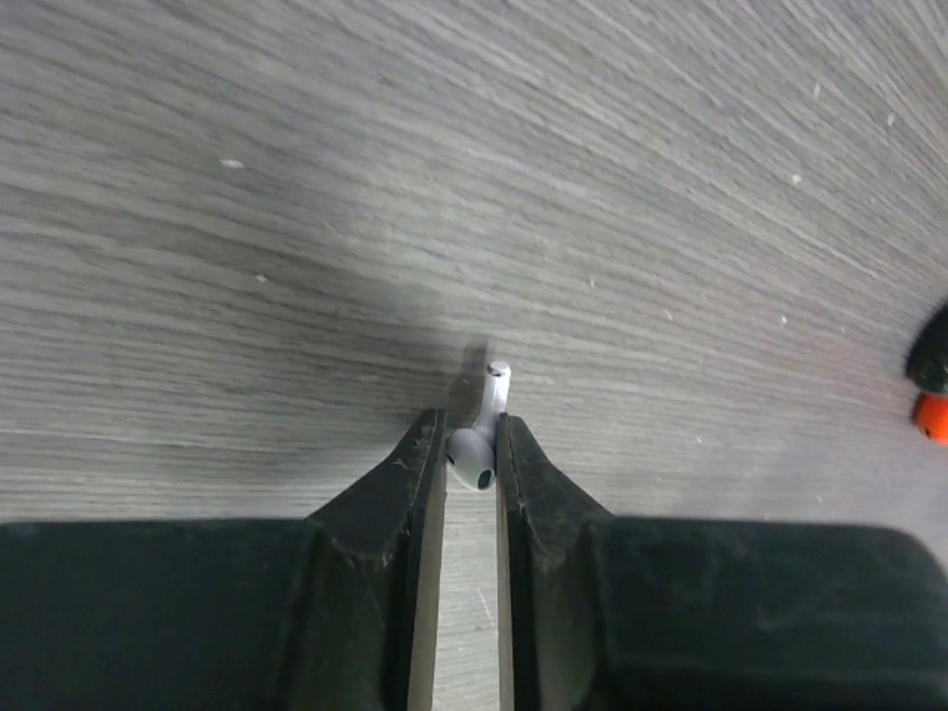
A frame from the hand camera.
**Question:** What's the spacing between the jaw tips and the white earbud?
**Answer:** 0.013 metres

